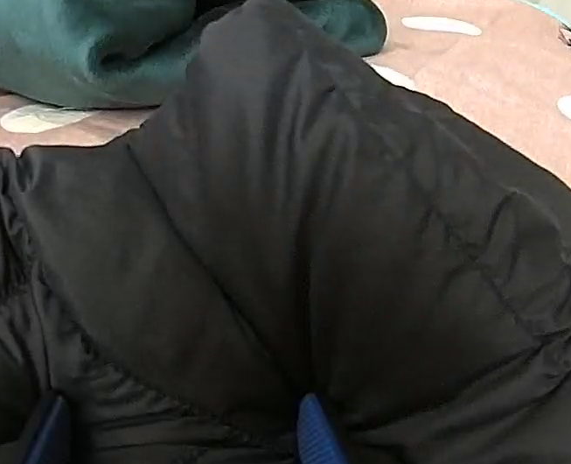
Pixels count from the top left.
How far does the surface at (497, 97) lie from the point of view of this shot, in millimeters? 316 mm.
If you measured straight from the surface at (497, 97) to the black puffer jacket at (268, 256) with a ruler, what would you get, in millimeters? 261 mm.
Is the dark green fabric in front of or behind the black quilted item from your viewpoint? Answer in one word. Behind
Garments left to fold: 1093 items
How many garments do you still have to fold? I still have 1093 items left to fold.
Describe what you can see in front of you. A black, puffy quilted garment fills most of the view, with creases and stitched seams across it. Behind it lie a folded dark green cloth and a pinkish surface with pale oval spots. Two blue gripper tips reach in from the bottom edge.
How far back from the lens is the black puffer jacket at (268, 256), in millimeters? 115 mm.
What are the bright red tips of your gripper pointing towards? The tips are blue, not red; they point towards the black padded fabric.
